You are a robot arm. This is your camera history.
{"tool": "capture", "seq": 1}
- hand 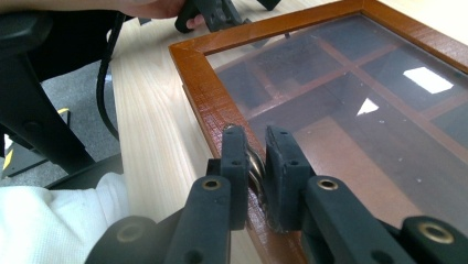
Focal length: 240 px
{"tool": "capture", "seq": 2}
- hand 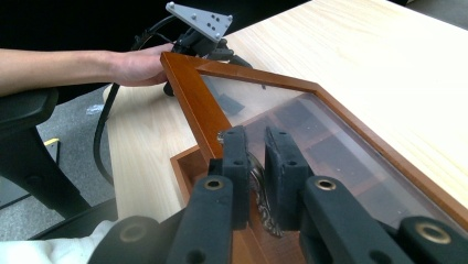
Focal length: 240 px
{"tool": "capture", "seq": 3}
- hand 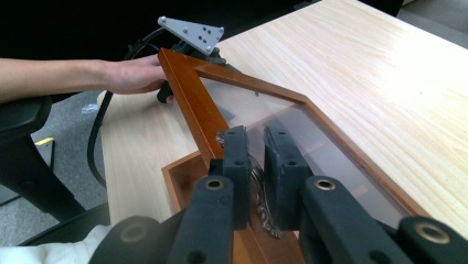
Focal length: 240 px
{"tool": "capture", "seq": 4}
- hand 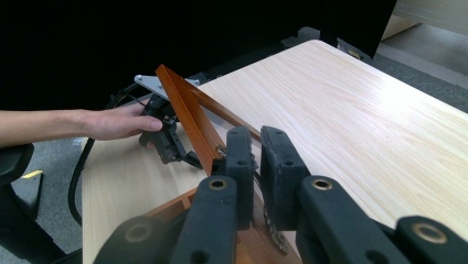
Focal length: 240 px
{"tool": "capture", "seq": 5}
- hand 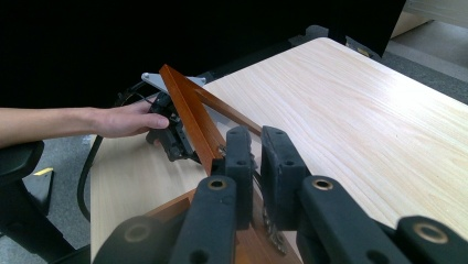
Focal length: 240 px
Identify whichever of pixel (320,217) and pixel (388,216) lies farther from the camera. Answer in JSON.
{"value": "pixel (388,216)"}
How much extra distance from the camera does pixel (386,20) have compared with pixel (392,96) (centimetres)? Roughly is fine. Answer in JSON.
{"value_cm": 65}
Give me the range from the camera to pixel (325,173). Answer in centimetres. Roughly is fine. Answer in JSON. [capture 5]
{"value_cm": 34}
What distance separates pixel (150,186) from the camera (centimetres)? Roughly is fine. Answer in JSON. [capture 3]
{"value_cm": 33}
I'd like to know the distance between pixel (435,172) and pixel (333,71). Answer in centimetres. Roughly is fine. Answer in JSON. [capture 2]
{"value_cm": 20}
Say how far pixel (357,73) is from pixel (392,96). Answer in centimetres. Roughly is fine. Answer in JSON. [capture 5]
{"value_cm": 9}
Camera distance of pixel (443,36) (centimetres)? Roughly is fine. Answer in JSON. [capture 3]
{"value_cm": 145}
